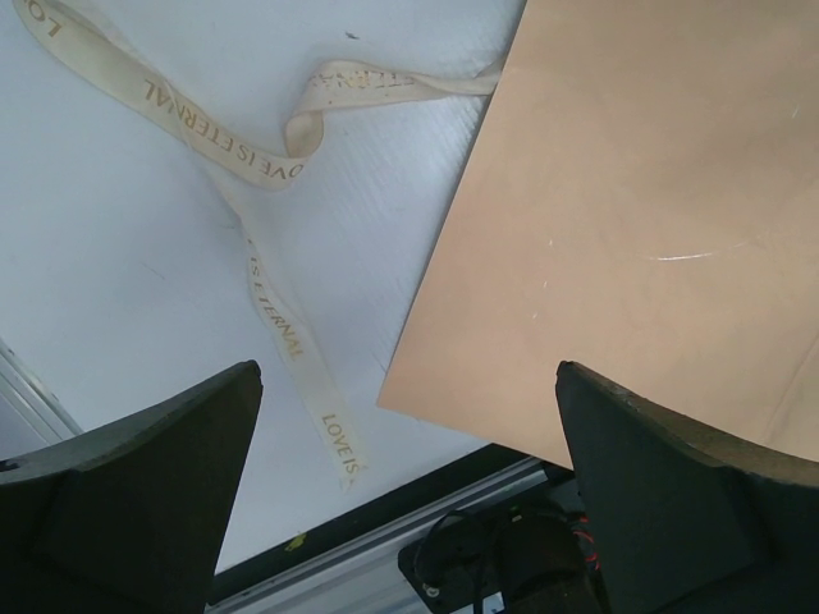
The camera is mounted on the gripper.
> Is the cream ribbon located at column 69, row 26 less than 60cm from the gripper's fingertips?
yes
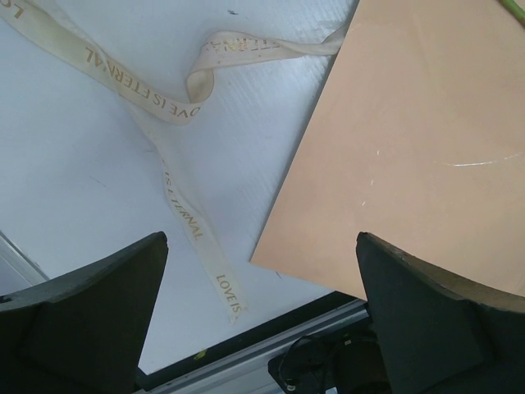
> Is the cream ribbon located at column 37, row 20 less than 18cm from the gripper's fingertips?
no
